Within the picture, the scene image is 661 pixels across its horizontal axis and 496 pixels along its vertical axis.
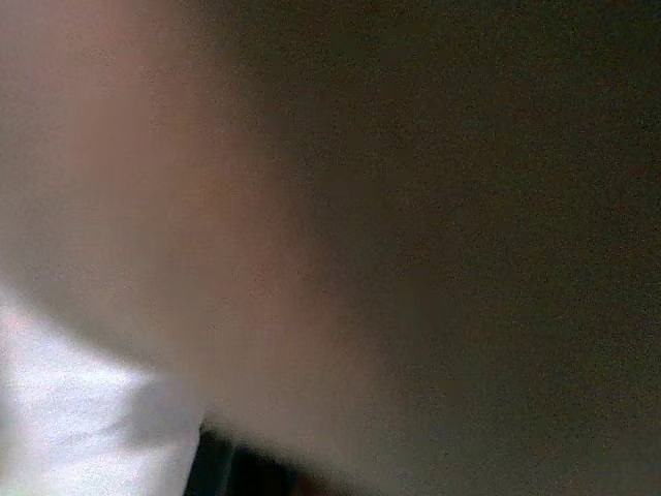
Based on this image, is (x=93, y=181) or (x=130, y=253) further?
(x=93, y=181)

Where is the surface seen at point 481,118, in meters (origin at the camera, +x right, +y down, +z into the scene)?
(0.022, -0.018, 0.060)

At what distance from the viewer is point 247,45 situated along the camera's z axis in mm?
60

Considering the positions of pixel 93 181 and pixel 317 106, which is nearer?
pixel 317 106

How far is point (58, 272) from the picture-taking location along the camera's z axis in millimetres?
60

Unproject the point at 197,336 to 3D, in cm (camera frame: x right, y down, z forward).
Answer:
(-1.9, 1.4, 6.1)

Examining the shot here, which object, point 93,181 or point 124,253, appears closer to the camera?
point 124,253

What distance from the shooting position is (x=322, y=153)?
59 mm

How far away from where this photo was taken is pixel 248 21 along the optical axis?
3.20 inches

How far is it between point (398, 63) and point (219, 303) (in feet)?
0.139

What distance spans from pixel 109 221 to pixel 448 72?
0.052m

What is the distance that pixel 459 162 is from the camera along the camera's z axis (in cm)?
6.1

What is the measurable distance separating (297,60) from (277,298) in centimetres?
3.4

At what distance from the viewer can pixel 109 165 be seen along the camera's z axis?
8.2 cm

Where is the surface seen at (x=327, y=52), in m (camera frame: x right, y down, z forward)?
(0.000, -0.027, 0.059)

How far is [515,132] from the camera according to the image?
0.063 meters

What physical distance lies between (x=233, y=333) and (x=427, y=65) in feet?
0.154

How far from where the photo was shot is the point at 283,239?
0.061 metres

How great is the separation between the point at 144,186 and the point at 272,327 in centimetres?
3.1

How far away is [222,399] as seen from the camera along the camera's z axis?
0.220ft
